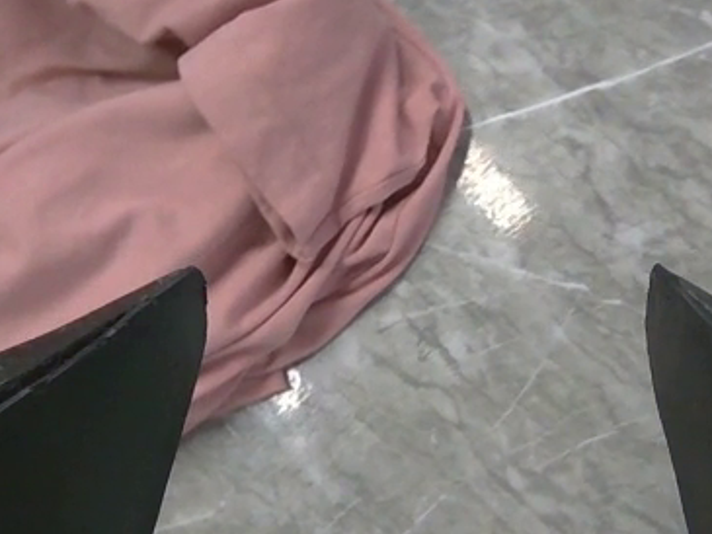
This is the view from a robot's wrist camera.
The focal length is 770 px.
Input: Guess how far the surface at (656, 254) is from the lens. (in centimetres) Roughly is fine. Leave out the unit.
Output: 31
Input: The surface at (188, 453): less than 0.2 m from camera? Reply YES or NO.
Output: NO
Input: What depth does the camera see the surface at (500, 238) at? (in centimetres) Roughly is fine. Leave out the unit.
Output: 32
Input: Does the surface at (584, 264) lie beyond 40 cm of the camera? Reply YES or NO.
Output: NO
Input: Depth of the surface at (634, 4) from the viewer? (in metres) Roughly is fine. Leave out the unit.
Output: 0.33
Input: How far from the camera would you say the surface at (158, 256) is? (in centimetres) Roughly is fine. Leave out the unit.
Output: 30
